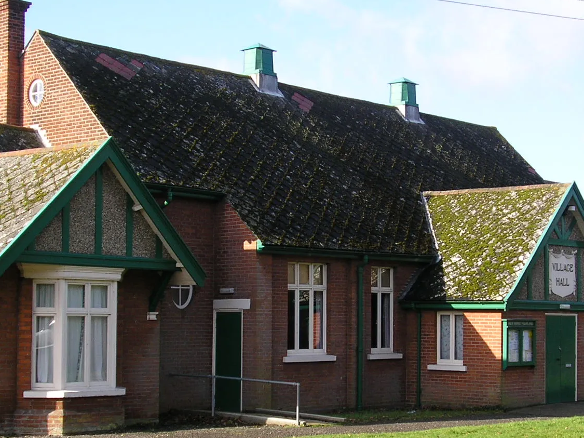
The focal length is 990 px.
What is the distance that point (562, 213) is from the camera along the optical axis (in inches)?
949

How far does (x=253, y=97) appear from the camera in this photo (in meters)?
27.2

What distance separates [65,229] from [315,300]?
25.0 feet

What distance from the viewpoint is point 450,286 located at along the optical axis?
78.1 ft

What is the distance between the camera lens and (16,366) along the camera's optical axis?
17068mm

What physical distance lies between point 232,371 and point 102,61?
8.19 m

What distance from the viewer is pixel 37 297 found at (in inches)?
673

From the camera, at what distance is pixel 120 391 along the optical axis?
58.3 ft

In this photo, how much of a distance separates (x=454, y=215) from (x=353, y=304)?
14.9ft

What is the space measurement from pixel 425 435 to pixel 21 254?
7.24 meters

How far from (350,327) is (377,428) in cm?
560

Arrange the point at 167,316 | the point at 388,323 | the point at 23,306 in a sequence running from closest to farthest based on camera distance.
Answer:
1. the point at 23,306
2. the point at 167,316
3. the point at 388,323

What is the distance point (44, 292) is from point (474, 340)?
1061 centimetres

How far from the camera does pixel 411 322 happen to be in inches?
972

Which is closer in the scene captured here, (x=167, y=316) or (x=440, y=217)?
(x=167, y=316)

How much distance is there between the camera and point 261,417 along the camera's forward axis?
19149 mm

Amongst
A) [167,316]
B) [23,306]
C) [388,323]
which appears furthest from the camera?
[388,323]

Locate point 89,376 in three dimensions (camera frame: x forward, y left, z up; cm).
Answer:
(1747, 360, -280)

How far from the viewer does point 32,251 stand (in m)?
16.3

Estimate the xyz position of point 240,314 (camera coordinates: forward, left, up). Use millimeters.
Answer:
(21368, 1125, -2070)

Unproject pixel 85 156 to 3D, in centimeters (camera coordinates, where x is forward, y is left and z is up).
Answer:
(1753, 365, 110)

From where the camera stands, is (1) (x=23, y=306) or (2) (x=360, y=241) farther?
(2) (x=360, y=241)
